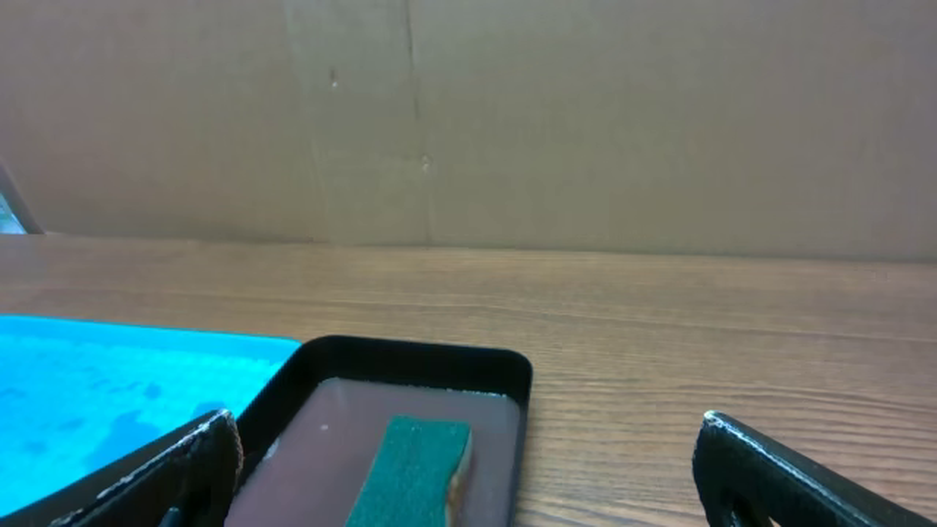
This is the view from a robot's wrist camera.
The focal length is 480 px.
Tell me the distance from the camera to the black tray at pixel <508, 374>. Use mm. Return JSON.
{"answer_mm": 362}
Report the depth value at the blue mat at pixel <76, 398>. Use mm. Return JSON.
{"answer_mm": 389}
